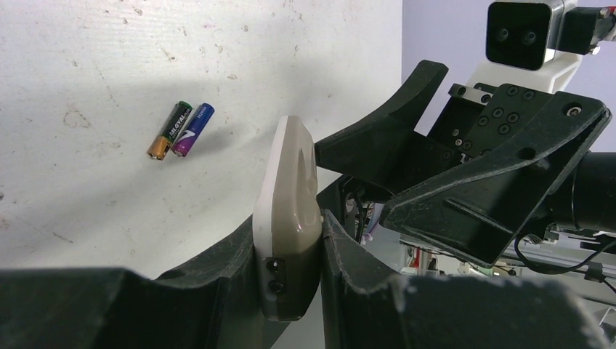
### Which is nearer to us in this shot, pixel (261, 125) or pixel (323, 151)?
pixel (323, 151)

### How far into the scene is pixel (292, 81), counting from the camera, in metres?
0.331

### depth of pixel (252, 170)
Report lengths in metres.
0.292

### Which of pixel (163, 18) and pixel (317, 219) is at the front, depth-wise?
pixel (317, 219)

### What's the distance from my viewpoint to pixel (310, 283), in metres?
0.110

### Find the distance between pixel (292, 81) and pixel (317, 219). Report lengths in metres.
0.247

### I want to know how far pixel (261, 125) is from pixel (163, 18). Report lengths in metres.
0.120

